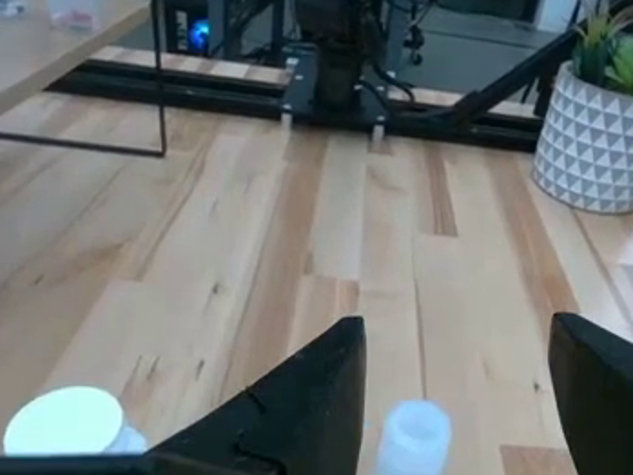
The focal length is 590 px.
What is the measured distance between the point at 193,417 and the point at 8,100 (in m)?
0.198

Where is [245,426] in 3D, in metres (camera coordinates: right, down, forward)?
(-0.008, 0.021, 0.067)

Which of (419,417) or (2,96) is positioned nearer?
(419,417)

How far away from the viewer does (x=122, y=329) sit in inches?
15.61

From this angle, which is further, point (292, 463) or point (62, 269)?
point (62, 269)

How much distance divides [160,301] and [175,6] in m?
2.559

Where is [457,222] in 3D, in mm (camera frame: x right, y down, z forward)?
(135, -15, 545)

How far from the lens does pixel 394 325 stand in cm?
41.5

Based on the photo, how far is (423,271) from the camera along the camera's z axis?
1.557 ft

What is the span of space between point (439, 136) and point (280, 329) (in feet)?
1.290

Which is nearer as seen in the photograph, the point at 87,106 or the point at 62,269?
the point at 62,269

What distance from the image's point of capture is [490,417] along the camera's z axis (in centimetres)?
34.8

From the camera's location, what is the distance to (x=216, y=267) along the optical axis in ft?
1.510

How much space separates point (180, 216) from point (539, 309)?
1.003 ft

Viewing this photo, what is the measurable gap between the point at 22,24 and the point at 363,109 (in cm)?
36.6

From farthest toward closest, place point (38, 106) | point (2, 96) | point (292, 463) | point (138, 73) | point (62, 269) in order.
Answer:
point (138, 73)
point (38, 106)
point (62, 269)
point (2, 96)
point (292, 463)

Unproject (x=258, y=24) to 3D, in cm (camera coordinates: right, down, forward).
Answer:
(-26.2, -100.6, 284.0)

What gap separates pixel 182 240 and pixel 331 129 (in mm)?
279

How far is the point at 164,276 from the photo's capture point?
1.460 feet

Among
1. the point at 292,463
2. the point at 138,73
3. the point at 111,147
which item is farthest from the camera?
the point at 138,73

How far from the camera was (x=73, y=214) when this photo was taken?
0.505m

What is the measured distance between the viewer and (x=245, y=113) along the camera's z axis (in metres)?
0.711

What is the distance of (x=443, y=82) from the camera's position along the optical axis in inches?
128.01
